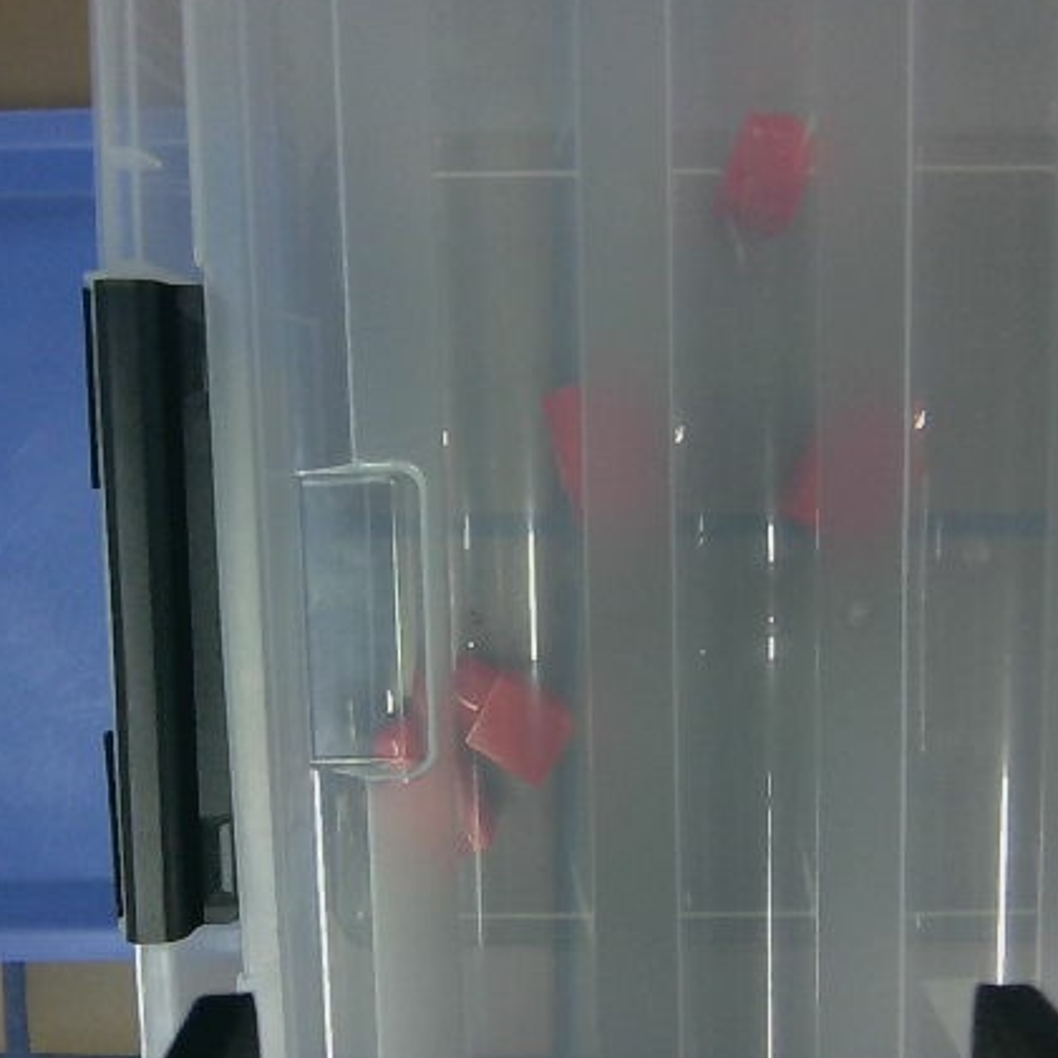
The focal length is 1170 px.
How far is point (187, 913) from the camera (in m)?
0.31
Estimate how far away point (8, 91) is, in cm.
45.6
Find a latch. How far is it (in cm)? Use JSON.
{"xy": [162, 603], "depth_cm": 30.4}
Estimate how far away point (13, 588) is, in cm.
47.8
